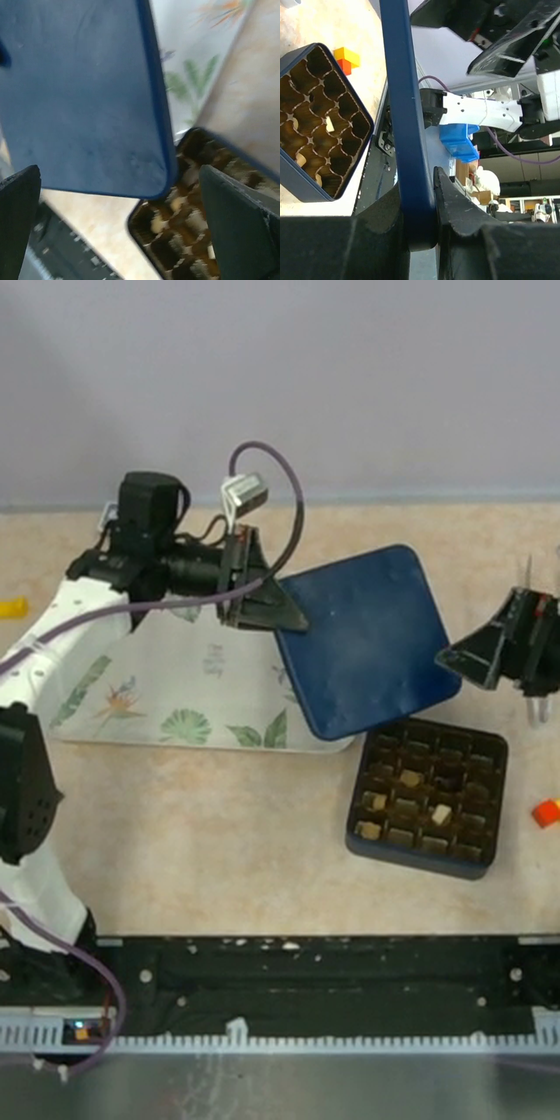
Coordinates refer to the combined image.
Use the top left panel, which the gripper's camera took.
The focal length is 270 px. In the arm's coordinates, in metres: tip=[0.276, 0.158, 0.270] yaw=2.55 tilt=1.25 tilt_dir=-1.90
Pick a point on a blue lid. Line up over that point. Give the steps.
Blue lid: at (75, 89)
Where the gripper would land: (153, 177)
Gap right in the picture ≈ -0.045 m
Gap up in the picture ≈ 0.064 m
Picture right, in the arm's axes = (cos(yaw), sin(yaw)) = (cos(2.55), sin(2.55)) = (-0.830, 0.558)
Picture up, in the arm's axes = (-sin(yaw), cos(yaw)) = (-0.558, -0.830)
Move = gap right × picture right + gap up × picture up = -0.045 × (-0.830, 0.558) + 0.064 × (-0.558, -0.830) = (0.002, -0.078) m
Goal = tip + move = (0.276, 0.158) + (0.002, -0.078) = (0.278, 0.080) m
Length of the move = √(0.002² + (-0.078)²) = 0.078 m
Already lined up (within 0.02 m)? 0.078 ≥ 0.02, so no
